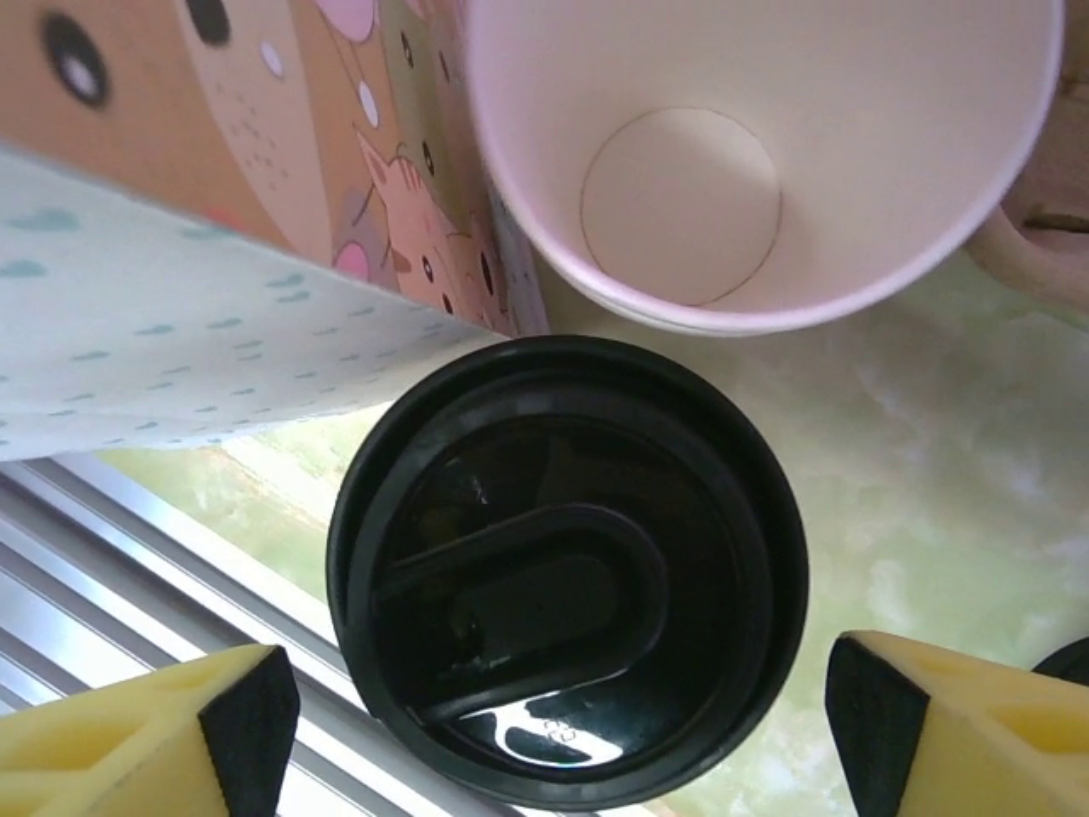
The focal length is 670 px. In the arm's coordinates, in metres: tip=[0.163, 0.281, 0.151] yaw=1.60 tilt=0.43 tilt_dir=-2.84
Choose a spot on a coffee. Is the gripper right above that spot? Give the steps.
Coffee: pixel (569, 571)
Spot straight below the gripper: (572, 631)
Offset right in the picture ≈ 0.000 m
Offset up in the picture ≈ 0.010 m
Picture right, in the arm's axes = (cos(yaw), sin(yaw)) = (cos(1.60), sin(1.60)) = (-0.029, 1.000)
Picture up, in the arm's axes = (-sin(yaw), cos(yaw)) = (-1.000, -0.029)
Move = offset right · picture right + offset up · picture up = 0.000 · (-0.029, 1.000) + 0.010 · (-1.000, -0.029) = (-0.010, 0.000) m
New position = tip + move = (0.163, 0.281) + (-0.010, 0.000) = (0.153, 0.281) m
Length of the move = √((-0.010)² + 0.000²) = 0.010 m
Lined up (within 0.02 m)? 0.010 < 0.02, so yes
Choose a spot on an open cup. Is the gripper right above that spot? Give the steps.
Open cup: pixel (768, 152)
Spot straight below the gripper: (572, 631)
Offset right in the picture ≈ 0.053 m
Offset up in the picture ≈ 0.113 m
Picture right, in the arm's axes = (cos(yaw), sin(yaw)) = (cos(1.60), sin(1.60)) = (-0.029, 1.000)
Picture up, in the arm's axes = (-sin(yaw), cos(yaw)) = (-1.000, -0.029)
Move = offset right · picture right + offset up · picture up = 0.053 · (-0.029, 1.000) + 0.113 · (-1.000, -0.029) = (-0.115, 0.050) m
New position = tip + move = (0.163, 0.281) + (-0.115, 0.050) = (0.048, 0.331) m
Length of the move = √((-0.115)² + 0.050²) = 0.125 m
Lined up (within 0.02 m)? 0.125 ≥ 0.02, so no
